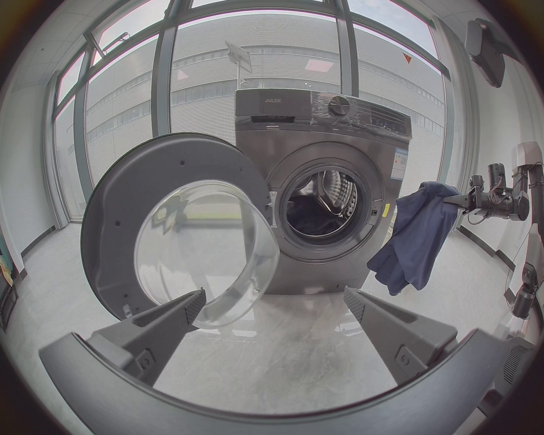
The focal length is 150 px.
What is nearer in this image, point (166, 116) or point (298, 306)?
point (298, 306)

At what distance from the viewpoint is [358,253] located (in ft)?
1.819

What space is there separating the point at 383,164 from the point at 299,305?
683 millimetres

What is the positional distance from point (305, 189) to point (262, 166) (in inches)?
14.78

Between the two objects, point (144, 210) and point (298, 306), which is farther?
point (298, 306)

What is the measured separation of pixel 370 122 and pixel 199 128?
1.204 metres

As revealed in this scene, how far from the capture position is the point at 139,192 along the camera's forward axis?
0.511 ft

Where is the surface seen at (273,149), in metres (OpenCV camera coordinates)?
(0.005, -0.192, 0.396)

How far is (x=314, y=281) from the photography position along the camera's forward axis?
0.627m

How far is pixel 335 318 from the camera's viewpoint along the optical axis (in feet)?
1.813

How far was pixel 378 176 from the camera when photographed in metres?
0.419

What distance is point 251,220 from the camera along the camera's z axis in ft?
1.068

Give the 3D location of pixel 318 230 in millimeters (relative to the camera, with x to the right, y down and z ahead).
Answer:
(200, 58, 606)

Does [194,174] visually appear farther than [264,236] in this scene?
No

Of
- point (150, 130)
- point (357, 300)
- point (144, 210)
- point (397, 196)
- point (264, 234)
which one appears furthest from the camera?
point (150, 130)

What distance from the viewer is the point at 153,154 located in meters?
0.158

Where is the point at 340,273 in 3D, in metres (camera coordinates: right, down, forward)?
(0.310, 0.253, 0.604)

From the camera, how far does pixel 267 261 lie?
0.339m

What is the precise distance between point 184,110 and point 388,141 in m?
1.402

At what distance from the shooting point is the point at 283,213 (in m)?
0.486

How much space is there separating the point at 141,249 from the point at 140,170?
11.2 centimetres

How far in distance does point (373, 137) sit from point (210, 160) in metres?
0.458

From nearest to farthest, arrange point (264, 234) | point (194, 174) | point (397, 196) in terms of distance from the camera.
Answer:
point (194, 174), point (264, 234), point (397, 196)
